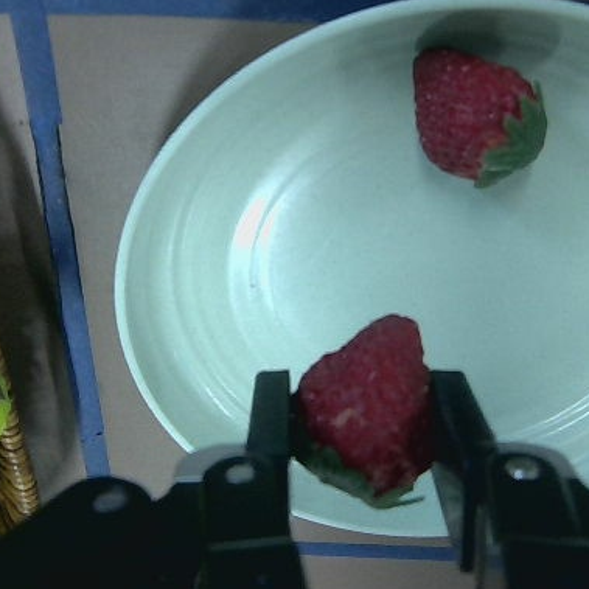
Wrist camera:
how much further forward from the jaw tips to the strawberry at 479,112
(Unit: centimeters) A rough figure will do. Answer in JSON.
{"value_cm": 3}
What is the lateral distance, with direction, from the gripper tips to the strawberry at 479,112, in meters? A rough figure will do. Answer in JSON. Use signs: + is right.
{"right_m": 0.03}
